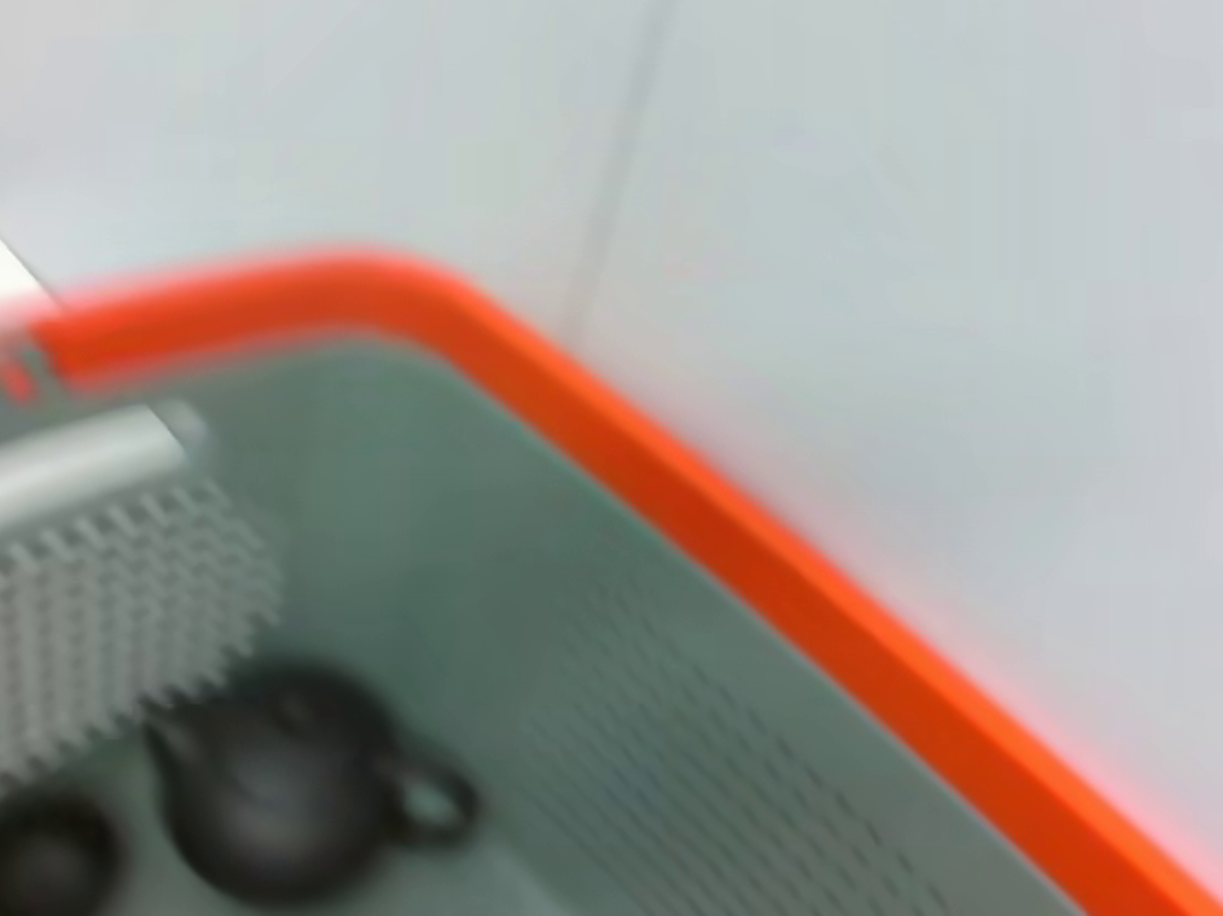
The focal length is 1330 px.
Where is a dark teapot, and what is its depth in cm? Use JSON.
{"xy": [288, 778], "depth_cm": 41.6}
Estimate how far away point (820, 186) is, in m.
0.334
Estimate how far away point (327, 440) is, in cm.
42.3
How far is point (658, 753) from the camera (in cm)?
39.6
